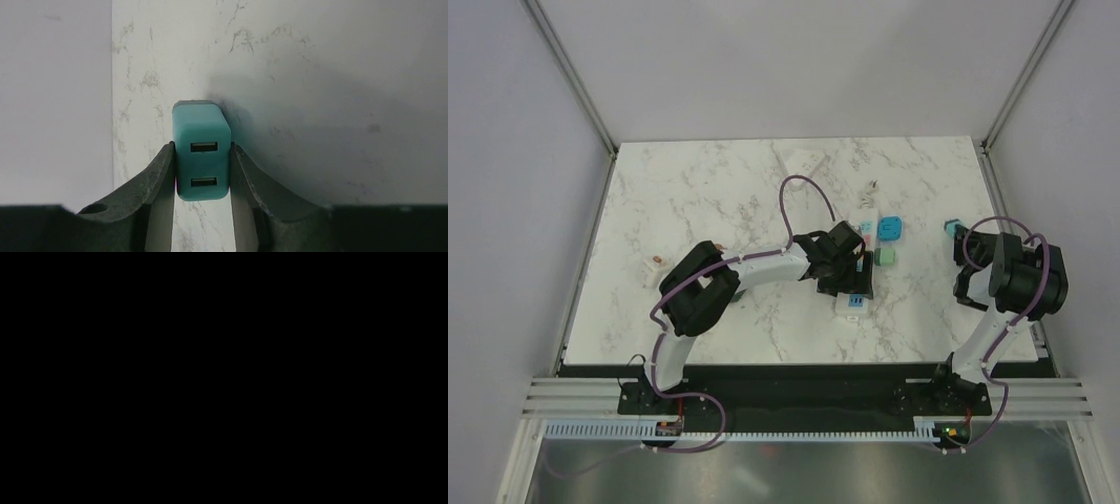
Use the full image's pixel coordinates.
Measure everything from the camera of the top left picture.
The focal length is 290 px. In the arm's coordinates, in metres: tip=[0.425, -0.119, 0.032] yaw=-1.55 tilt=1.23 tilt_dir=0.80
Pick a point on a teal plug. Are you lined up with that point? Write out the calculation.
Teal plug: pixel (201, 125)
Going straight down, the gripper lands at: (238, 145)
Error right in the picture ~ 0.011 m (as if seen from straight overhead; perspective puts the point's pixel left of the landing spot)
Error up in the picture ~ 0.016 m
Picture right, in the arm's axes = (cos(yaw), sin(yaw)) = (cos(-1.55), sin(-1.55)) = (0.021, -1.000)
Picture up, in the arm's axes = (-sin(yaw), cos(yaw)) = (1.000, 0.021)
Move = error right * picture right + error up * picture up = 0.011 * (0.021, -1.000) + 0.016 * (1.000, 0.021) = (0.016, -0.011) m
Target = tip + move = (0.425, -0.119) + (0.016, -0.011) = (0.441, -0.130) m
Length of the move = sqrt(0.016**2 + (-0.011)**2) = 0.019 m
Lined up (within 0.02 m)? 0.019 < 0.02, so yes
